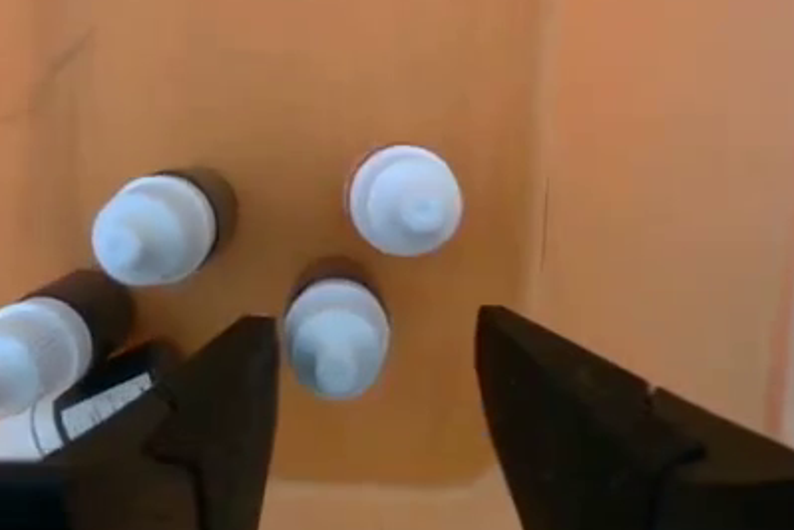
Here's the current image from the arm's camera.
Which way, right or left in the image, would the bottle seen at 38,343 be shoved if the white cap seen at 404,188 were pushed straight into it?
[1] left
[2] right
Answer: 1
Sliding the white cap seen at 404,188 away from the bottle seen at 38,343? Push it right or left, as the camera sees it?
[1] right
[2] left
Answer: 1
